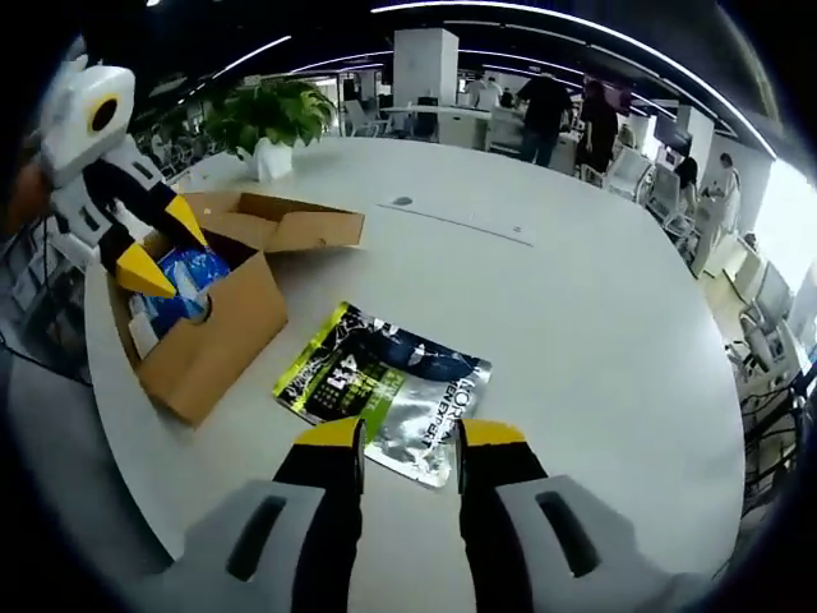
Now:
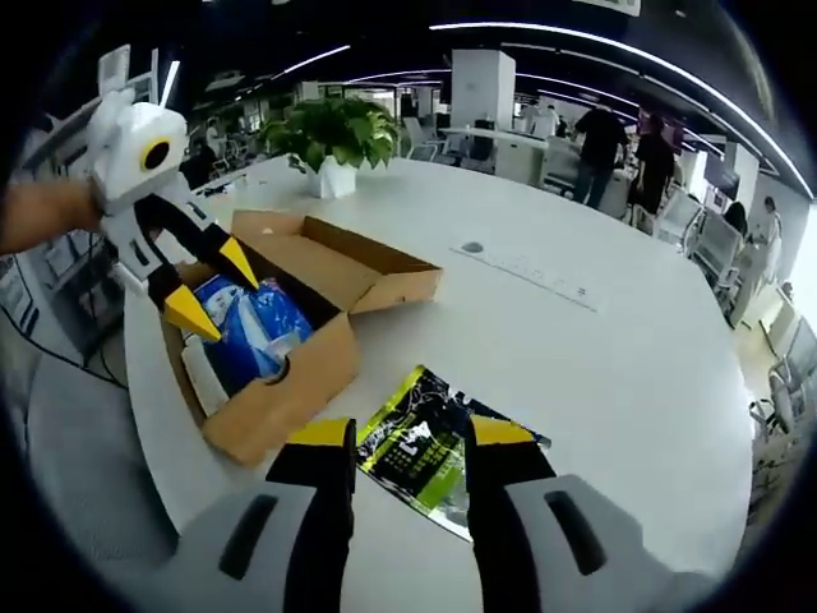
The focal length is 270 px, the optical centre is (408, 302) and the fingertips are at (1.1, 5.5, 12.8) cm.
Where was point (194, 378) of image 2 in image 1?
[138, 341]
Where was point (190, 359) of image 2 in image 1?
[136, 329]
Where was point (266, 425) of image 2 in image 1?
[199, 370]
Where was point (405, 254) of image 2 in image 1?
[328, 208]
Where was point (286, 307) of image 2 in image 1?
[218, 266]
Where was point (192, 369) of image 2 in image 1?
[136, 336]
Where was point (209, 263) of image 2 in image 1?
[159, 228]
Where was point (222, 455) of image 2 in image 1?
[164, 408]
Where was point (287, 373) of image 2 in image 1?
[211, 312]
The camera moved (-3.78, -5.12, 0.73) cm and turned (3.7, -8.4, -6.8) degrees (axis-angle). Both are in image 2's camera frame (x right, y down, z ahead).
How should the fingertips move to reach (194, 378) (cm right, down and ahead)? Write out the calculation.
Same point in image 1: (138, 341)
Lens distortion: too large to triangulate
Depth by eye ≈ 18.2 cm
Right of the camera ≈ -19.7 cm
Down from the camera ≈ 7.0 cm
Offset = (right, down, depth) - fingertips = (-19.7, 7.0, 18.2) - (1.1, 5.5, 12.8) = (-20.8, 1.5, 5.4) cm
Between the fingers? no
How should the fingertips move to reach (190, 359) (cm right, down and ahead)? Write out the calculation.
Same point in image 1: (136, 329)
Lens distortion: too large to triangulate
Depth by eye ≈ 19.8 cm
Right of the camera ≈ -21.6 cm
Down from the camera ≈ 5.7 cm
Offset = (right, down, depth) - fingertips = (-21.6, 5.7, 19.8) - (1.1, 5.5, 12.8) = (-22.7, 0.2, 7.0) cm
Between the fingers? no
